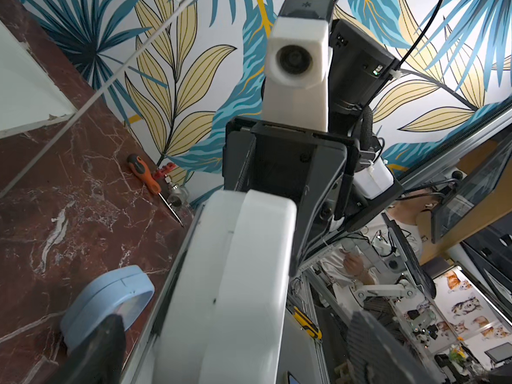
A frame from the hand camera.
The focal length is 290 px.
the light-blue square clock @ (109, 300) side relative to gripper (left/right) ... left
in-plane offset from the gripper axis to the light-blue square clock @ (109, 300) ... 13.7 cm left, 18.1 cm down
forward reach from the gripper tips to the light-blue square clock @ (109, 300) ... 15.3 cm
